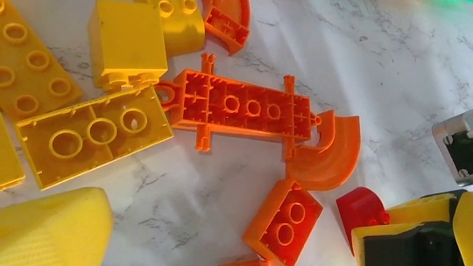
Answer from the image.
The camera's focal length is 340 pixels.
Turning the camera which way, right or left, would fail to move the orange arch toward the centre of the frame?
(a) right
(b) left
b
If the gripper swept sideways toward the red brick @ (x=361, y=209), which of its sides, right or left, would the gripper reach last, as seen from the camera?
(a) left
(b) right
b
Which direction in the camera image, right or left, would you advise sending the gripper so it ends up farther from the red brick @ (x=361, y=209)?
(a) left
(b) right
a
